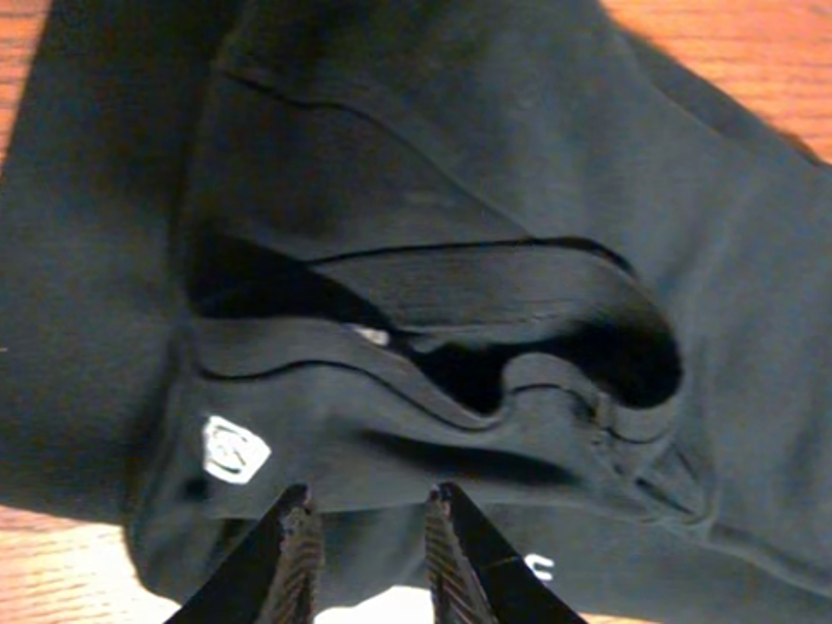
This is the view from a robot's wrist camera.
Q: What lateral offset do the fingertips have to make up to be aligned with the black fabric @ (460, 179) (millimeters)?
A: 26 millimeters to the right.
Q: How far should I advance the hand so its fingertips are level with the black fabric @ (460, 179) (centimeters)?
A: 9.7 centimeters.
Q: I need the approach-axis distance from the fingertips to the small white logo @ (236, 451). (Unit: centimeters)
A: 3.9 centimeters.
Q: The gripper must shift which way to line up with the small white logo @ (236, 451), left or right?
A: Left.
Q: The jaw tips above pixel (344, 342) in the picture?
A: No.
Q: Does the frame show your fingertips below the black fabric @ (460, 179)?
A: Yes.
